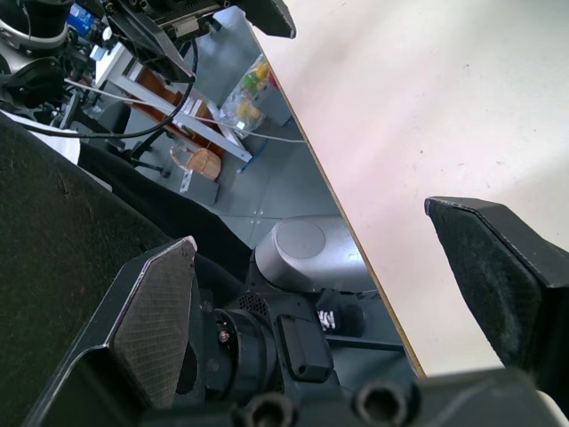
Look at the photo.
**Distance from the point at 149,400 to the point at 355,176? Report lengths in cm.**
It's about 18.5 centimeters.

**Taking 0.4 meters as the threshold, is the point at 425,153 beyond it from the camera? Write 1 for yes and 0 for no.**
0

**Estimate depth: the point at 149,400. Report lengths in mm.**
Depth: 66 millimeters.

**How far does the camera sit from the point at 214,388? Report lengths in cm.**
About 25.3 centimeters from the camera.

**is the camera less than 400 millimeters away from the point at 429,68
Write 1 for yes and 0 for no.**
1

